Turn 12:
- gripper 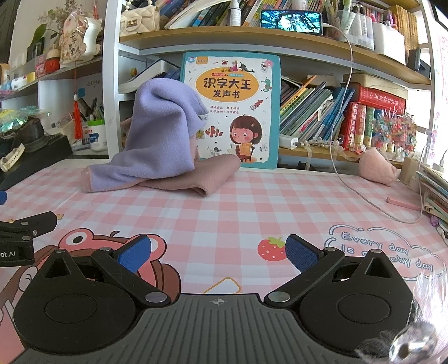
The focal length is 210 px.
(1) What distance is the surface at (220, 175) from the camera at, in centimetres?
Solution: The distance between the lens and the surface at (220, 175) is 35.8 cm.
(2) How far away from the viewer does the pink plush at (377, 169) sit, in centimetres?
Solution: The pink plush at (377, 169) is at a depth of 39.0 cm.
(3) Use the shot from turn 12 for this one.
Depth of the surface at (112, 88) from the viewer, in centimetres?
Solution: The image puts the surface at (112, 88) at a depth of 43.9 cm.
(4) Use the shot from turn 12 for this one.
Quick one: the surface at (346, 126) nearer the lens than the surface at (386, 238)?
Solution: No.
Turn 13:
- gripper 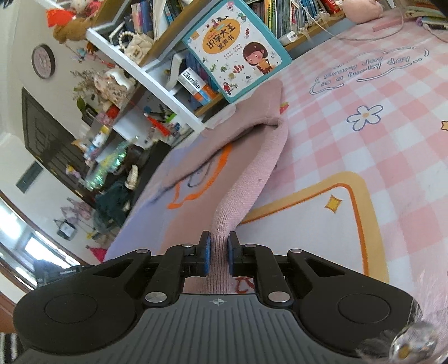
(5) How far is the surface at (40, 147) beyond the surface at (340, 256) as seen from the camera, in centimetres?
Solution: The surface at (40, 147) is farther from the camera than the surface at (340, 256) by 171.9 cm.
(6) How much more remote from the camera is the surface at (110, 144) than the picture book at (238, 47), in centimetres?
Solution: The surface at (110, 144) sits deeper in the scene than the picture book at (238, 47), by 77.3 cm.
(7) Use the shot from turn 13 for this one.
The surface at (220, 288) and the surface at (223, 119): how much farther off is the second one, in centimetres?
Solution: The depth of the surface at (223, 119) exceeds that of the surface at (220, 288) by 44.5 cm.
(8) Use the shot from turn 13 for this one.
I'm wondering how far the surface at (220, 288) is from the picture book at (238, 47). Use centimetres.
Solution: As the crow flies, the picture book at (238, 47) to the surface at (220, 288) is 62.0 cm.
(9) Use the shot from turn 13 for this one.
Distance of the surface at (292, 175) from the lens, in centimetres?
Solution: Looking through the camera, the surface at (292, 175) is about 20.3 cm away.
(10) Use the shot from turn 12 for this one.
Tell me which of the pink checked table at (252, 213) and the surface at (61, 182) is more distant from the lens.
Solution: In terms of distance to the camera, between the pink checked table at (252, 213) and the surface at (61, 182) the larger belongs to the surface at (61, 182).
